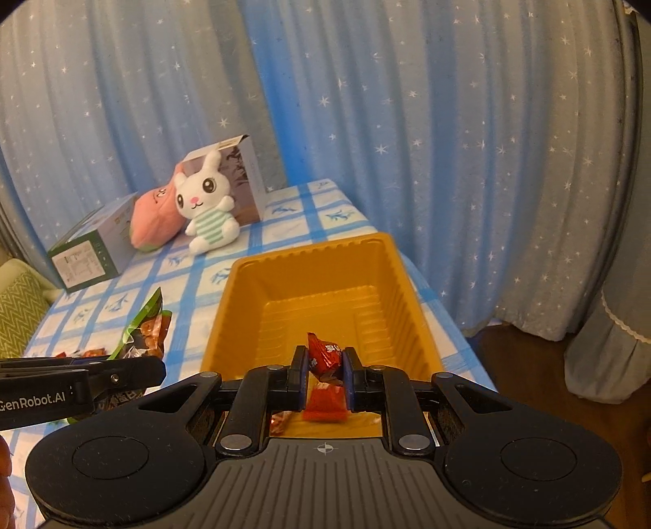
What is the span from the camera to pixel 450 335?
0.324m

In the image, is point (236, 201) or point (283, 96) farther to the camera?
point (283, 96)

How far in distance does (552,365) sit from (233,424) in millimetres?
1391

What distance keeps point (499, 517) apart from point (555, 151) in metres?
1.057

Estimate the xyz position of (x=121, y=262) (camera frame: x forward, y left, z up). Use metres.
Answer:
(0.618, 0.483, 0.047)

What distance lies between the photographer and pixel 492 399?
0.070 metres

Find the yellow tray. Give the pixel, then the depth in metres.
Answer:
[244, 300], 0.384 metres

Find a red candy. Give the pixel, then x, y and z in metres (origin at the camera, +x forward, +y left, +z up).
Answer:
(325, 356), at (0.136, -0.001, -0.033)

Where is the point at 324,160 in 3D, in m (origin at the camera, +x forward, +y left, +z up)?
(0.801, -0.002, 0.335)

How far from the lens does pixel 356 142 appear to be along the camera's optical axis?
73.6cm

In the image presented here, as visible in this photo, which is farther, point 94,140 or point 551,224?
point 551,224

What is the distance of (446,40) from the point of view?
1.793 feet

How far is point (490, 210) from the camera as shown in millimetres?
843

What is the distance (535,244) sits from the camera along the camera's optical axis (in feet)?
2.986

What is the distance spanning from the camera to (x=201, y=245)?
1.860 feet

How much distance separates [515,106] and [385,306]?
0.735 meters

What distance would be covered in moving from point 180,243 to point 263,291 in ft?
1.191

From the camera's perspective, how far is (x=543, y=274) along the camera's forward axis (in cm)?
95.1

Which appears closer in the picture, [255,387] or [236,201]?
[255,387]
